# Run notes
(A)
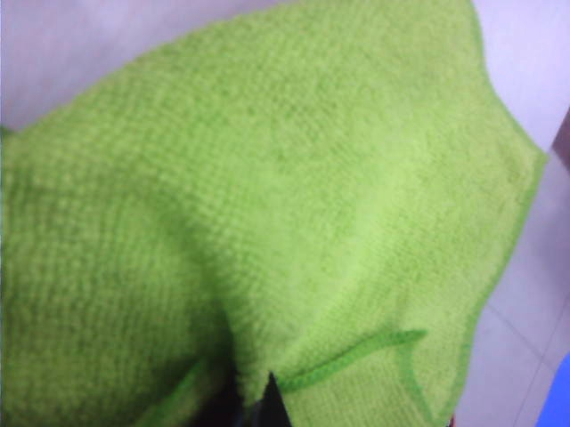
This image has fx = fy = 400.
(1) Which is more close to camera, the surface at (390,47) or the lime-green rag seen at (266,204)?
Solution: the lime-green rag seen at (266,204)
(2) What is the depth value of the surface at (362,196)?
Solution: about 10.6 centimeters
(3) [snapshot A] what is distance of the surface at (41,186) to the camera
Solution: about 6.5 centimeters
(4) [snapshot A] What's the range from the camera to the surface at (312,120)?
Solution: about 9.2 centimeters
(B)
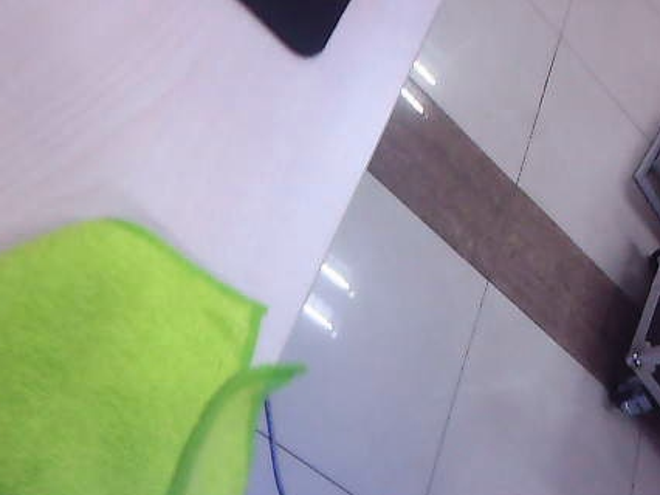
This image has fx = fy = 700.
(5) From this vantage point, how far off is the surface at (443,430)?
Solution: about 137.1 centimeters
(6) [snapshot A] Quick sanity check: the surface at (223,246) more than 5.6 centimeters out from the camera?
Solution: yes
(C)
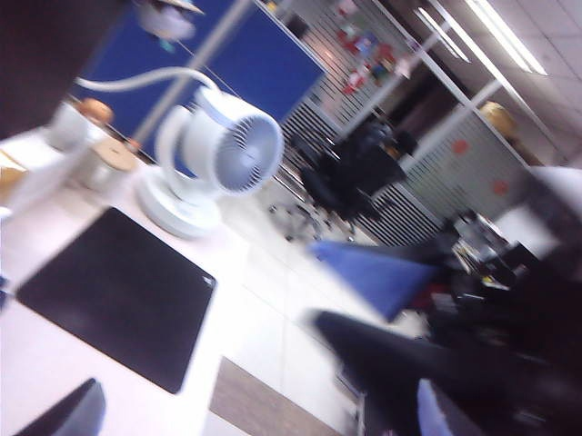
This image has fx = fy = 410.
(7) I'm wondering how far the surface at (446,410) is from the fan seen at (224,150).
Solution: about 80.1 centimeters
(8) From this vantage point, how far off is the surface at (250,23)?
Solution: about 230.9 centimeters
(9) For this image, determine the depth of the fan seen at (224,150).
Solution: about 84.3 centimeters
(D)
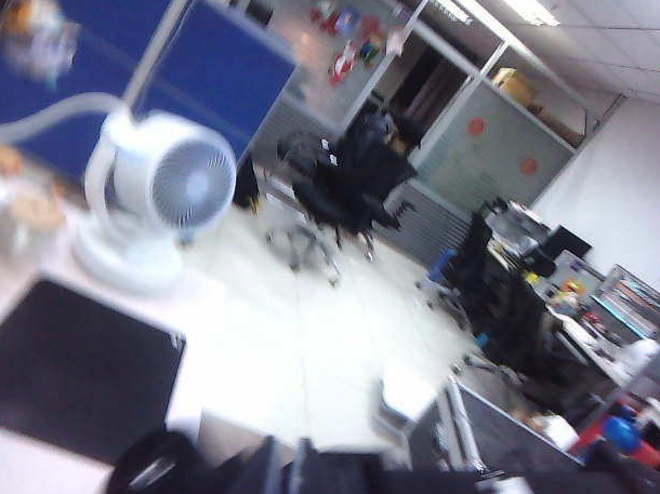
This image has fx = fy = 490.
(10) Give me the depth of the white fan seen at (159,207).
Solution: about 87.2 centimeters
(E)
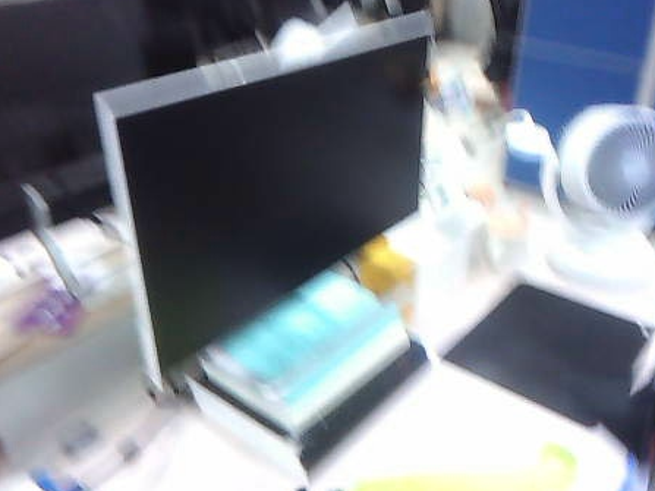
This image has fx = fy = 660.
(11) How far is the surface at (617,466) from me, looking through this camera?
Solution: about 87.0 centimeters
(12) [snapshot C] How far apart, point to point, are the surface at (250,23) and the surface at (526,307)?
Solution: about 242.9 centimeters
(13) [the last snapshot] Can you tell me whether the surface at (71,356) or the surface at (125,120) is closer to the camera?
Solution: the surface at (125,120)
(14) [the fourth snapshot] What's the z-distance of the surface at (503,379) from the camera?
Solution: about 375.8 centimeters
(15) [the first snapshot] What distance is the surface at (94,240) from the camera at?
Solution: about 6.9 centimeters
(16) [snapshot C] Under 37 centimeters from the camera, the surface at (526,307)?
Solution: yes
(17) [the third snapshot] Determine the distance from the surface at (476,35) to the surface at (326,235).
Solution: about 274.3 centimeters
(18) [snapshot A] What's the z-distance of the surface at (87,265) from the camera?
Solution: about 6.9 centimeters
